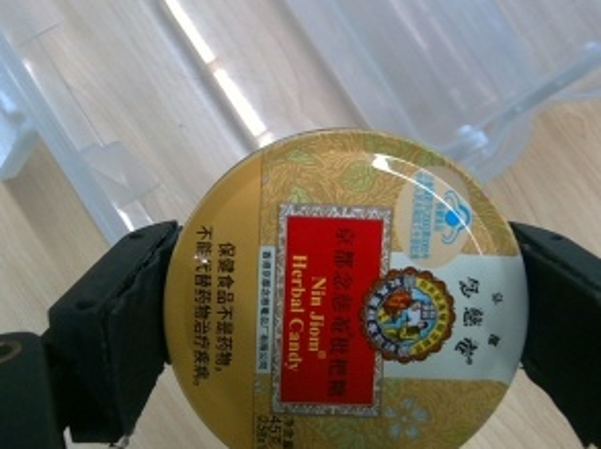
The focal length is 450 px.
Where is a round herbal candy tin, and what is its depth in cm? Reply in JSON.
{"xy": [347, 296], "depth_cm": 7.9}
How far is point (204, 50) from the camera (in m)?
0.289
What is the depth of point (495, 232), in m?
0.080
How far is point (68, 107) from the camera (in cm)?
27.5
